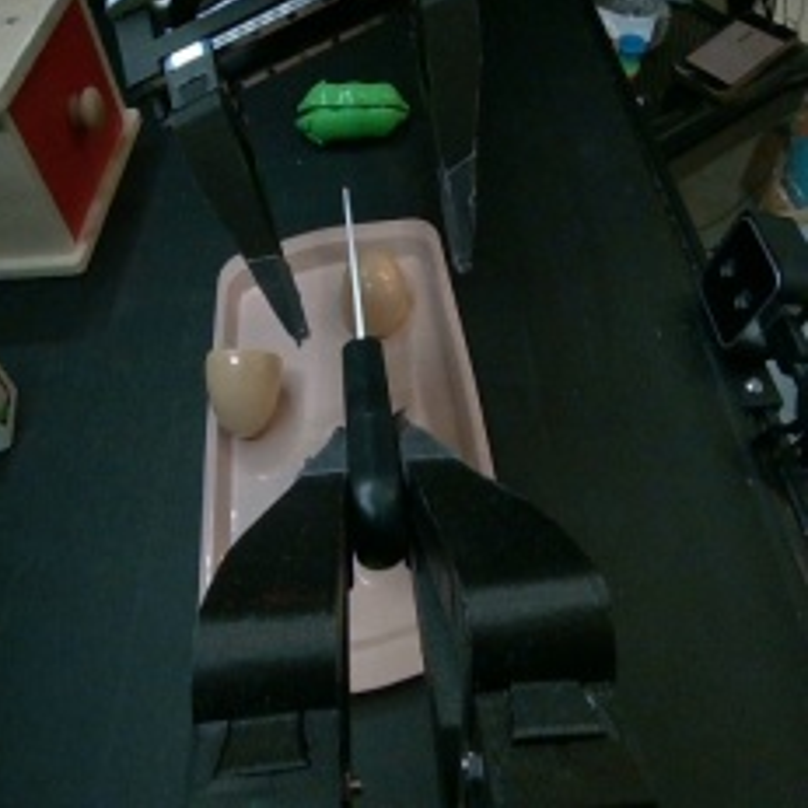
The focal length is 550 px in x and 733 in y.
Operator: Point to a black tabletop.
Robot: x=578, y=334
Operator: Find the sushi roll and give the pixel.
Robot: I can't see the sushi roll here.
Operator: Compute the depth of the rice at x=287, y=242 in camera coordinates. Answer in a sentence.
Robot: I can't spot any rice.
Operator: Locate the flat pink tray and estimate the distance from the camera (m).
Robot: x=281, y=438, 0.306 metres
